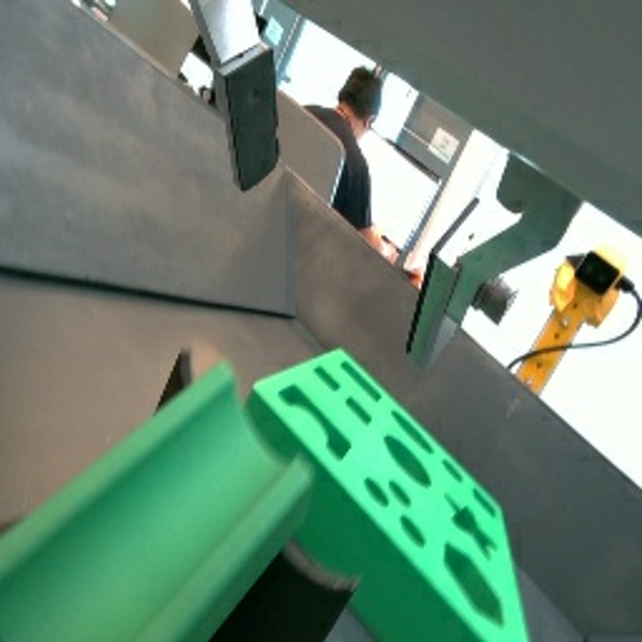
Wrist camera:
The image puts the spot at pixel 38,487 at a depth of nineteen centimetres.
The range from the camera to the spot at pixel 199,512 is sixteen centimetres.
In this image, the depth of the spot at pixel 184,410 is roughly sixteen centimetres.
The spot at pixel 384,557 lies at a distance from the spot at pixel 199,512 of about fifteen centimetres.
